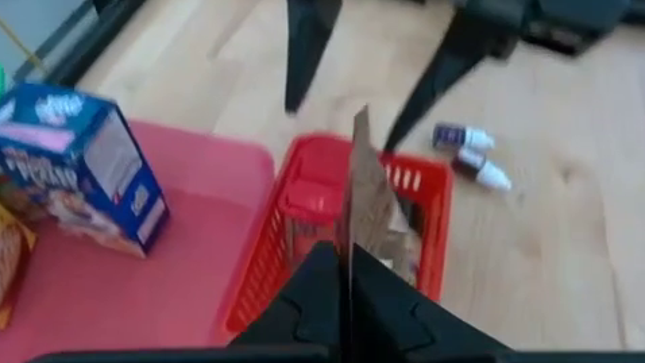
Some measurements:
Between the spot at pixel 301,302 and the spot at pixel 390,45, the greater distance from the camera belongs to the spot at pixel 390,45.
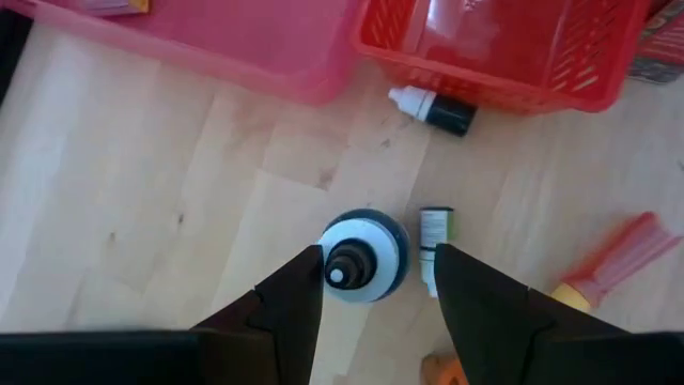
Between the spot at pixel 359,334 and the spot at pixel 286,314, the greater distance from the camera belongs to the spot at pixel 359,334.
